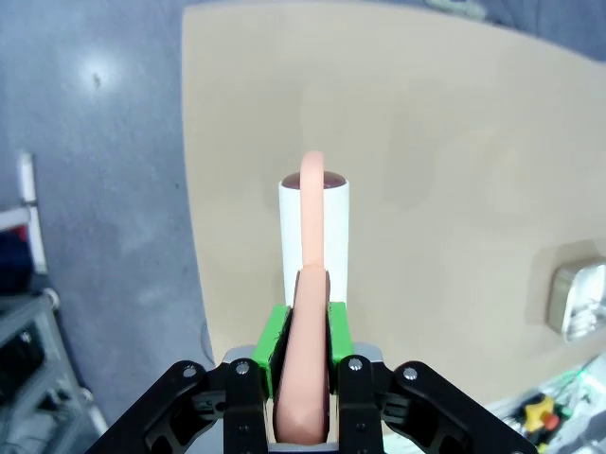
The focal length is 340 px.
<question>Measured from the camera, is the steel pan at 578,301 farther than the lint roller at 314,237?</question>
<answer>yes</answer>
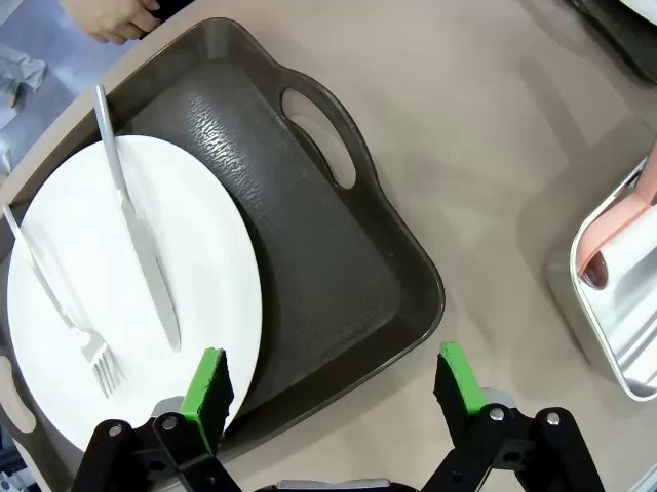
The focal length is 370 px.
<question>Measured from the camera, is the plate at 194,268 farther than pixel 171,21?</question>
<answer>no</answer>
